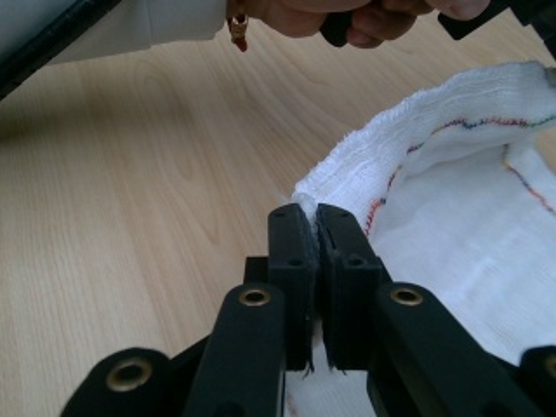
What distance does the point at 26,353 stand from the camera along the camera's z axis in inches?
6.72

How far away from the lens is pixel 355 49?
1.092 ft

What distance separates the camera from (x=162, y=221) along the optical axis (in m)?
0.216

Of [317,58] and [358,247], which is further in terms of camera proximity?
[317,58]

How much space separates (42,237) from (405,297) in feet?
0.663

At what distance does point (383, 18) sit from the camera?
7.81 inches

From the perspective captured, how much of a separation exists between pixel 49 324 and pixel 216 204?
10.4 centimetres

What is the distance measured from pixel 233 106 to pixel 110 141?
88 millimetres

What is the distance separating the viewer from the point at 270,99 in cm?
28.4

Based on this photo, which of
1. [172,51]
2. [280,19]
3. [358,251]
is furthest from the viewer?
[172,51]

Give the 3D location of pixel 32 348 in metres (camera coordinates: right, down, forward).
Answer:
(-0.113, 0.064, 0.172)

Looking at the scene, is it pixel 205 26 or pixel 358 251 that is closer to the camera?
pixel 358 251

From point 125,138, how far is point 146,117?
0.023 meters

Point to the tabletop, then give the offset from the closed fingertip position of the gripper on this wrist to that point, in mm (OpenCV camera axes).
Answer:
(99, 216), offset (-110, -2, 102)

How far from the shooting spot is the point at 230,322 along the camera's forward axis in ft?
0.209

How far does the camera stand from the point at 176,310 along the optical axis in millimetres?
188

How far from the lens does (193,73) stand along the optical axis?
29.3 cm

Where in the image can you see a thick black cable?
[6,82]

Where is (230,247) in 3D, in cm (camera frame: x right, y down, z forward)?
(-2.7, 2.2, 21.1)
